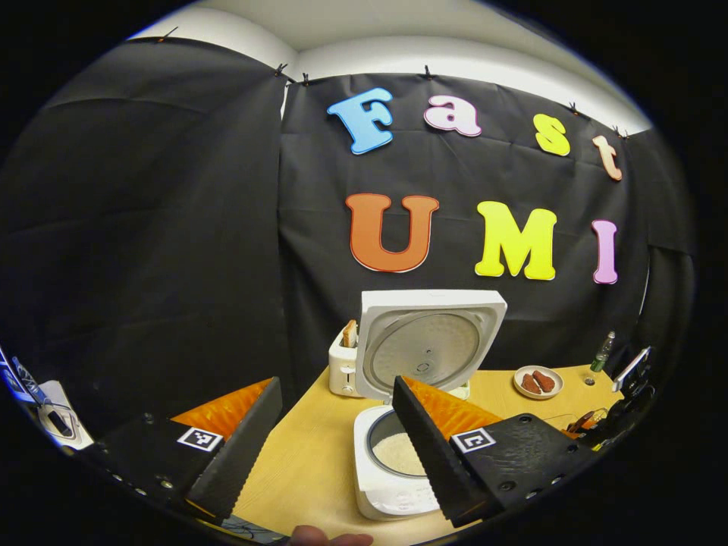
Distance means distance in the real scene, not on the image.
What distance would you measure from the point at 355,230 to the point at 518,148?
0.721 meters

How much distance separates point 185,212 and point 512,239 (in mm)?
1008

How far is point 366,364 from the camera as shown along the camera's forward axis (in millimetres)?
334

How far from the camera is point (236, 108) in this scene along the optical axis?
0.532 metres

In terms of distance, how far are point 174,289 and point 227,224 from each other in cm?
26.3

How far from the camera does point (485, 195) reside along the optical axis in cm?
71.7

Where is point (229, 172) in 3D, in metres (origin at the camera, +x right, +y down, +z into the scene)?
(-0.397, -0.347, 0.587)

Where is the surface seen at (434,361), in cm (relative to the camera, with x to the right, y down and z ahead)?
(11.6, 16.1, 35.6)

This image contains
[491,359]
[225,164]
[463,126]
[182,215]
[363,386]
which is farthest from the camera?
[491,359]

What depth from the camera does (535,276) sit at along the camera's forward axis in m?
0.713

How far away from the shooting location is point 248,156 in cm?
63.3

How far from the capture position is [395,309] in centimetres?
29.5

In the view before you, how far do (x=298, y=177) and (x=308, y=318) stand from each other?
59.0cm

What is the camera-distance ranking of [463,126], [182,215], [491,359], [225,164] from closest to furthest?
1. [182,215]
2. [225,164]
3. [463,126]
4. [491,359]

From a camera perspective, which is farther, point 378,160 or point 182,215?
point 378,160

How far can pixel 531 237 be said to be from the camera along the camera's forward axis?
27.57 inches

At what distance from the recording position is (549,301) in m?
0.705

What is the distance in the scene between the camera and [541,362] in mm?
721

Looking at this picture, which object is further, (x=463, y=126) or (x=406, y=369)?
(x=463, y=126)

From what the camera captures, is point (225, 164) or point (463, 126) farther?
point (463, 126)

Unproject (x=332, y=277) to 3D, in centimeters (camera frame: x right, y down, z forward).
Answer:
(-10.8, 1.9, 83.1)

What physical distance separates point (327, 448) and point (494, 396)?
0.472 meters

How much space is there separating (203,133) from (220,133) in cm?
6.0
